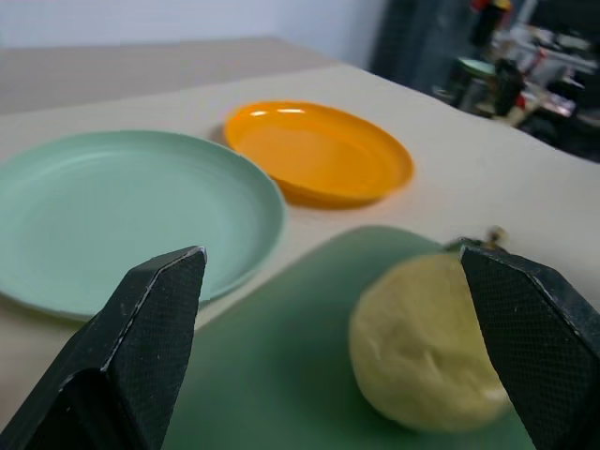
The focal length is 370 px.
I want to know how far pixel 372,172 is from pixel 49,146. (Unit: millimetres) 277 mm
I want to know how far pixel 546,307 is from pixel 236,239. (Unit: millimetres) 208 mm
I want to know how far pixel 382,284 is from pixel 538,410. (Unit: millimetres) 89 mm
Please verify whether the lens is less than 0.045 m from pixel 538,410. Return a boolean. False
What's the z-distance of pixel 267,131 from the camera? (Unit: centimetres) 39.5 cm
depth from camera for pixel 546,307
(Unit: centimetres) 6.8 cm
